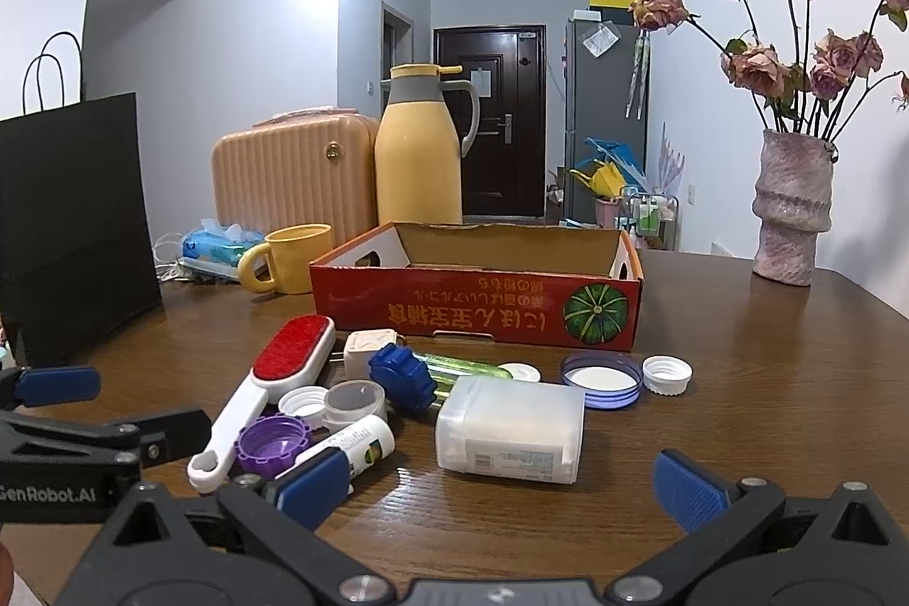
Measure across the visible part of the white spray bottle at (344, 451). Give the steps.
True size: about 2.8 cm
Endpoints: (334, 433), (358, 475)
Size in pixels = sqrt((358 - 334)^2 + (475 - 433)^2) = 48 px
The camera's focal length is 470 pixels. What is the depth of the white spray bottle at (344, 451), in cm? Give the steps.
Distance = focal length * true size / size in pixels = 470 * 2.8 / 48 = 27.4 cm
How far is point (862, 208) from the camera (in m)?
0.65
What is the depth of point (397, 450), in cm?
29.5
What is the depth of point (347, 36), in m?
2.49
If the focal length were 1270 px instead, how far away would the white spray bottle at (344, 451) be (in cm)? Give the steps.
Distance = focal length * true size / size in pixels = 1270 * 2.8 / 48 = 74.1 cm
